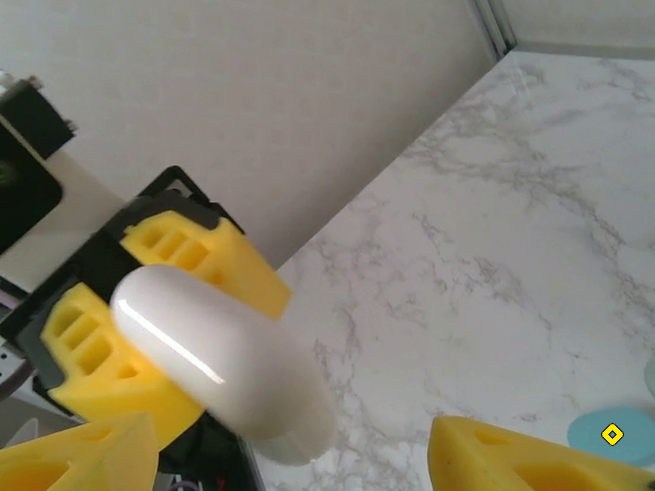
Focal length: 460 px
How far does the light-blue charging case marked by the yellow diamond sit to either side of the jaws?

right by 0.241 m

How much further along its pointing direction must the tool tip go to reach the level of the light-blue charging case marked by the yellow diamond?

0.181 m

